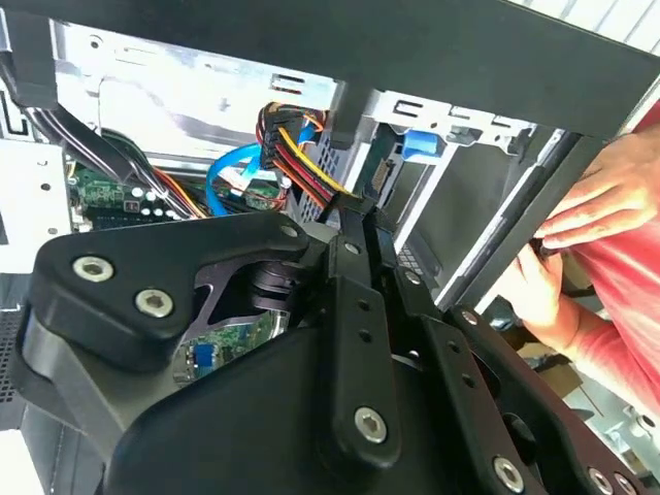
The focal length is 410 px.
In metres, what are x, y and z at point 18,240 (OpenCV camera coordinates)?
(-0.117, -0.001, 0.153)

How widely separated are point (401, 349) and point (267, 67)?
0.09 meters

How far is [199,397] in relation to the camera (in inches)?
2.55

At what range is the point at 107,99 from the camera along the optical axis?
0.28 meters

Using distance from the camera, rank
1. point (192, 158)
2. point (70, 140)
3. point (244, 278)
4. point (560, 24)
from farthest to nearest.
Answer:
point (192, 158)
point (70, 140)
point (560, 24)
point (244, 278)

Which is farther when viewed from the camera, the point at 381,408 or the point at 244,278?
the point at 244,278

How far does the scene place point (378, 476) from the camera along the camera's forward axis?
6.2 centimetres

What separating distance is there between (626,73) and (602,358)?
0.72m

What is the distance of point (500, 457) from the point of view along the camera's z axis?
7.0 centimetres

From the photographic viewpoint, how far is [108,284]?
7.1 cm

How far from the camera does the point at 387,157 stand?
18.5 centimetres

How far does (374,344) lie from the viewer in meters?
0.08

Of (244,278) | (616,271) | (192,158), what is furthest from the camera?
(616,271)

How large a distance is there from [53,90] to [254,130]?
8.50 inches

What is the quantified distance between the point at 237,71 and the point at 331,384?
3.93 inches

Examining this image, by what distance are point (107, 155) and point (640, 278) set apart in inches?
28.75

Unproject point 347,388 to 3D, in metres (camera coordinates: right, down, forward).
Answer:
(0.003, 0.024, 0.069)

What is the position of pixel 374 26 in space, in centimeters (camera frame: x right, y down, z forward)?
(1.4, -6.7, 12.4)

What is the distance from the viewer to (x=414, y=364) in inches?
3.76

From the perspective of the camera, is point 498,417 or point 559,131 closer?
point 498,417

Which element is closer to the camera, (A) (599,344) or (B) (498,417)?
(B) (498,417)

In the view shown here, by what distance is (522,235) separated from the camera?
0.713ft

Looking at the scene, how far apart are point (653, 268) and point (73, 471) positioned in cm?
76.9
